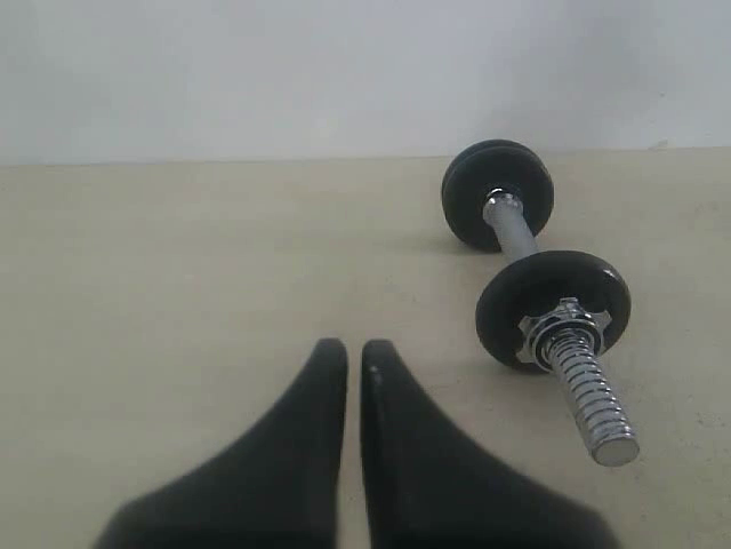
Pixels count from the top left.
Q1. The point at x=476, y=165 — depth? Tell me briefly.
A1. Looking through the camera, the point at x=476, y=165 is about 396 millimeters away.

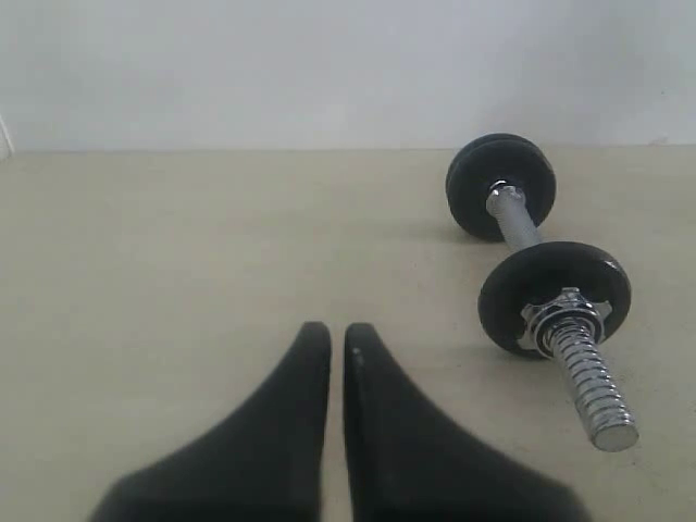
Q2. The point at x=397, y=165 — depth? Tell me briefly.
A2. Looking through the camera, the point at x=397, y=165 is about 537 millimeters away.

